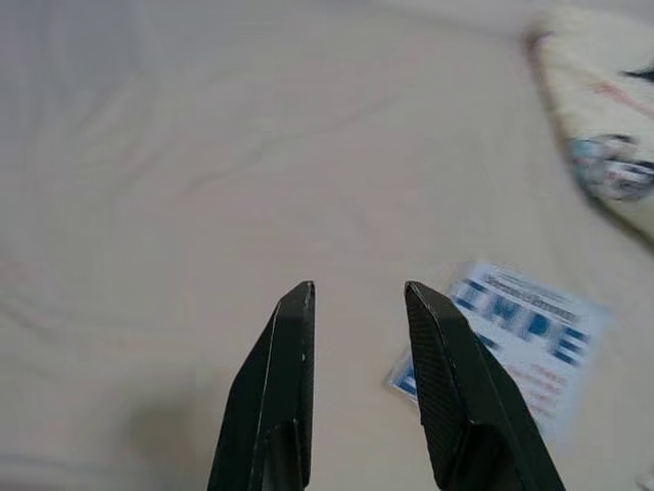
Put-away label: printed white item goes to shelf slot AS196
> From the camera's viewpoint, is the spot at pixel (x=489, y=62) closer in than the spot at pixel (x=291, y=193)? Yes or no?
no
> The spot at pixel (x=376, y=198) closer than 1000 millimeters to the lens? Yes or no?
yes
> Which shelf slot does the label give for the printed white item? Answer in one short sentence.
The label gives shelf slot AS196.
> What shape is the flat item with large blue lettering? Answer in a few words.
Roughly rectangular
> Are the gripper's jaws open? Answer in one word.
Yes
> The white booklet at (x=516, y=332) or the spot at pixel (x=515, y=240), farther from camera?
spot at pixel (x=515, y=240)
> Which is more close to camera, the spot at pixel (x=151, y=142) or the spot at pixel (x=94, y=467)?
spot at pixel (x=94, y=467)
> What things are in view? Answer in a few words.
Black gripper jaws, a white item with blue lettering, a cream printed item, a pale cloth-like surface
